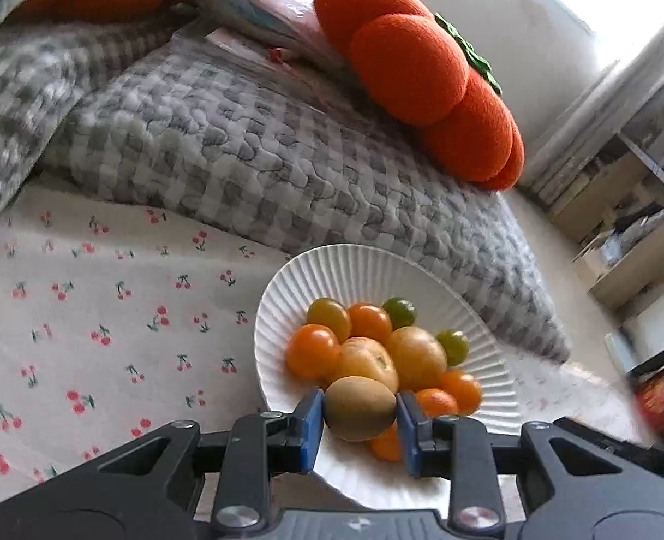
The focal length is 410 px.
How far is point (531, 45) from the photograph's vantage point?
5.933 feet

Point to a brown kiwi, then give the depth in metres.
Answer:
(360, 408), 0.132 metres

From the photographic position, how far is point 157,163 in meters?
0.28

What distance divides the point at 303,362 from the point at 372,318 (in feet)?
0.22

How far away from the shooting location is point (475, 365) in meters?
0.31

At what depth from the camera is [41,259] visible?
0.23 m

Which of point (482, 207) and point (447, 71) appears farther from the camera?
point (482, 207)

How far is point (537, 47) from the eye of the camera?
180.8 cm

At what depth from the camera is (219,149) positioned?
0.972 ft

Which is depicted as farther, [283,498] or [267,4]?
[267,4]

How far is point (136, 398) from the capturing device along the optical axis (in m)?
0.20

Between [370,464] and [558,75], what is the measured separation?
2422 mm

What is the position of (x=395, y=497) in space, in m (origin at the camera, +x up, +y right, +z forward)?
(-0.125, 0.034, 0.199)

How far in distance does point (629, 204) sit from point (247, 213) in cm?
242.9

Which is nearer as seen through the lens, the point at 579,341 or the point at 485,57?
the point at 579,341

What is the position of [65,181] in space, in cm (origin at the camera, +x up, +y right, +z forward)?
(7.5, -21.3, 26.9)

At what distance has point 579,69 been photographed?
5.959ft

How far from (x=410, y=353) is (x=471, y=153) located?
0.848 ft
